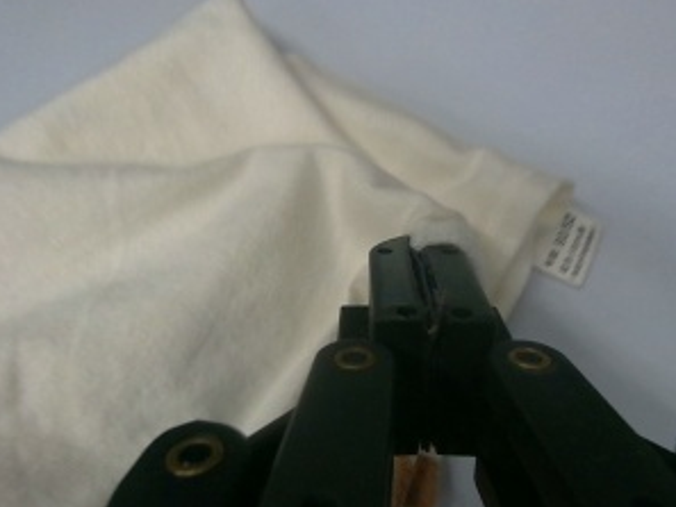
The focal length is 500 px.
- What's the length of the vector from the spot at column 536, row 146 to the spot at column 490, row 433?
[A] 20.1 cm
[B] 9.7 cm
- B
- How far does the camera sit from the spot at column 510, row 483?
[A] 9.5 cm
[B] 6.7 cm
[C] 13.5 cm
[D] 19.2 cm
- B
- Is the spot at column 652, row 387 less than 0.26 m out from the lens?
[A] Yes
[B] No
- A
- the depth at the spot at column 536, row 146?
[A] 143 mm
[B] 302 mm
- A
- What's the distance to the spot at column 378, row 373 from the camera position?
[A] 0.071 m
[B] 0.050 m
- A
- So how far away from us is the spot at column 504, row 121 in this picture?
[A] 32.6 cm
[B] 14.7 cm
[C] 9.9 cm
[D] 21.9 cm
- B
